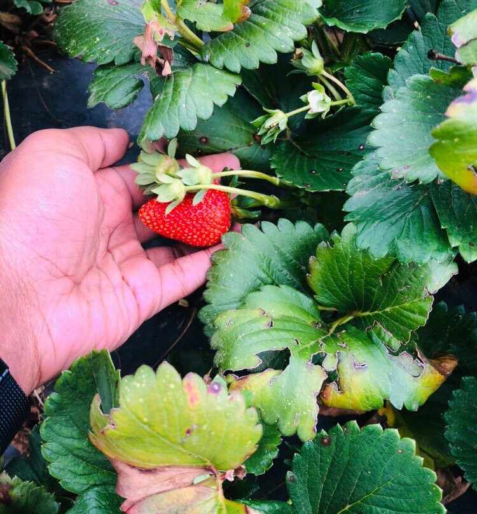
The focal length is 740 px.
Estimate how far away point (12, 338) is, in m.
0.30
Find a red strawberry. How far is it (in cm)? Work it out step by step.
Position in the image: (190, 219)
Edge pixels: (141, 220), (230, 217)
Size in pixels = √((230 - 141)² + (220 - 217)²) = 89 px
Actual size ≈ 3.8 cm
Distance from the camera = focal length × actual size / size in pixels = 740 × 3.8 / 89 = 31.6 cm
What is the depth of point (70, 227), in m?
0.32
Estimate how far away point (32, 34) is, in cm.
41.9
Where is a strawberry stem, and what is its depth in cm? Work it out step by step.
Position in the image: (239, 191)
Edge pixels: (186, 186), (281, 203)
Size in pixels = √((281 - 186)² + (203 - 186)²) = 97 px
Actual size ≈ 4.2 cm
Distance from the camera = focal length × actual size / size in pixels = 740 × 4.2 / 97 = 32.0 cm
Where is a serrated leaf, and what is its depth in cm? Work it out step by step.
Position in the image: (334, 338)
Edge pixels: (222, 368), (453, 271)
Size in pixels = √((453 - 222)² + (368 - 271)²) = 251 px
Actual size ≈ 9.7 cm
Distance from the camera = focal length × actual size / size in pixels = 740 × 9.7 / 251 = 28.6 cm
